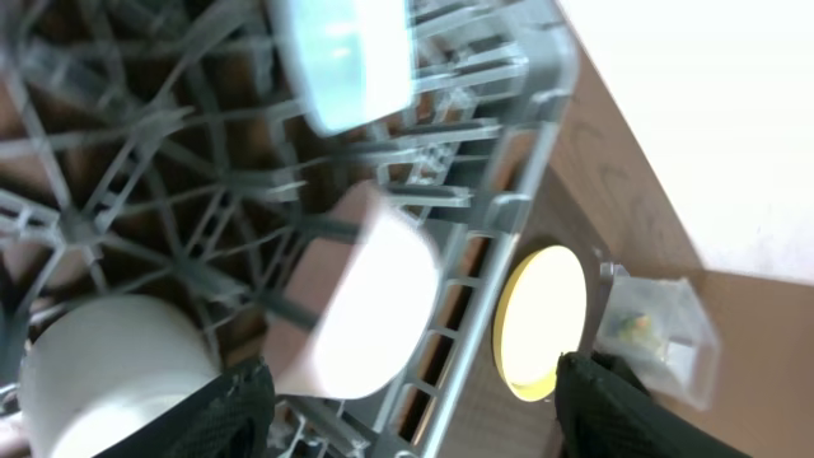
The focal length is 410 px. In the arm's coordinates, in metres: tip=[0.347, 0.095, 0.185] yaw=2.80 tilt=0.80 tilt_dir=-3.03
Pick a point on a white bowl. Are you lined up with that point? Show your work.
White bowl: pixel (344, 37)
Going straight down, the gripper lands at: (180, 254)
Error right in the picture ≈ 0.049 m
Error up in the picture ≈ 0.105 m
Picture right, in the arm's axes = (cos(yaw), sin(yaw)) = (cos(2.80), sin(2.80)) = (-0.942, 0.335)
Picture up, in the arm's axes = (-sin(yaw), cos(yaw)) = (-0.335, -0.942)
Move = error right × picture right + error up × picture up = 0.049 × (-0.942, 0.335) + 0.105 × (-0.335, -0.942) = (-0.081, -0.082) m
New position = tip + move = (0.347, 0.095) + (-0.081, -0.082) = (0.266, 0.013) m
Distance to move = √((-0.081)² + (-0.082)²) = 0.115 m
Lined up (within 0.02 m)? 0.115 ≥ 0.02, so no
